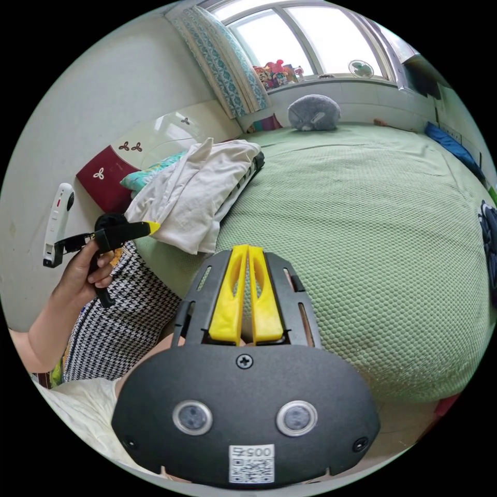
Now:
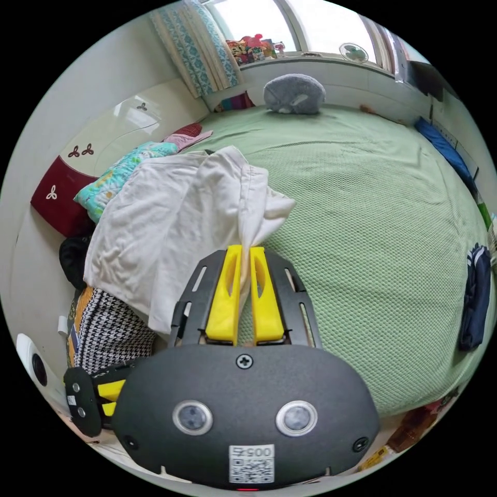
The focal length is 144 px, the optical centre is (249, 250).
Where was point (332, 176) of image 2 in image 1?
[340, 161]
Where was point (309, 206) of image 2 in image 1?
[320, 178]
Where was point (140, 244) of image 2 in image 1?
[183, 189]
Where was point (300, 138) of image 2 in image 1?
[316, 144]
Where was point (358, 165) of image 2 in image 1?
[362, 154]
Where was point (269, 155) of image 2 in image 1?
[290, 155]
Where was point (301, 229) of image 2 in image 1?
[312, 190]
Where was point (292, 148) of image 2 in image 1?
[309, 150]
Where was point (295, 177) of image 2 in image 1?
[309, 164]
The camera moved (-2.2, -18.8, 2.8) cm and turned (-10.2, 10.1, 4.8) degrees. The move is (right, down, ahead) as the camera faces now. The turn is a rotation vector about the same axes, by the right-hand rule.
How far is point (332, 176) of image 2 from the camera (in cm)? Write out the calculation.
Same point in image 1: (340, 161)
Lens distortion: too large to triangulate
Estimated depth ~ 35.0 cm
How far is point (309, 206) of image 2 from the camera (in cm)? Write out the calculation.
Same point in image 1: (320, 178)
Lens distortion: too large to triangulate
Estimated depth ~ 33.2 cm
